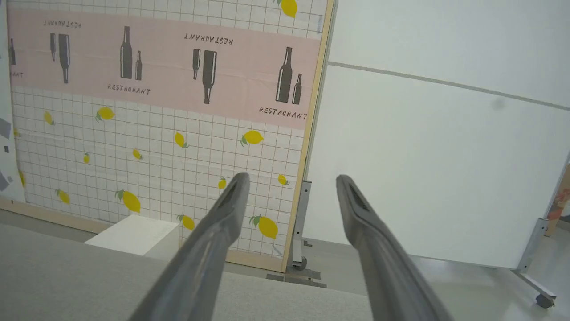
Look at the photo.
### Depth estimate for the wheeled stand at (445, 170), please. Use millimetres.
962 mm

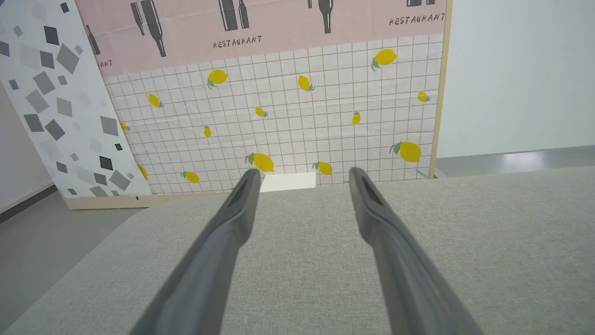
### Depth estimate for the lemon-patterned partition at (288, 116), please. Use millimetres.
873 mm

